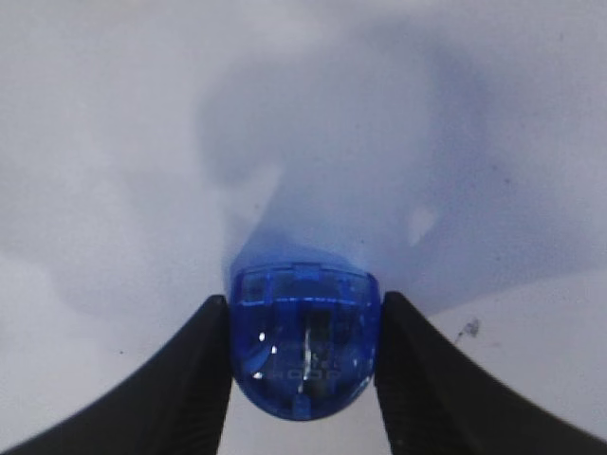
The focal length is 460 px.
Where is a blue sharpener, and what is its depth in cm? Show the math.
Location: (303, 336)
Endpoints: (293, 420), (309, 252)
Apparent size = sqrt((309 - 293)^2 + (420 - 252)^2) = 169 px
Real size: about 4.2 cm
Distance from the camera = focal length * real size / apparent size = 460 * 4.2 / 169 = 11.4 cm
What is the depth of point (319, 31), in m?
0.10
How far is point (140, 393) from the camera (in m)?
0.07
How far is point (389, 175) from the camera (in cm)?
11.3
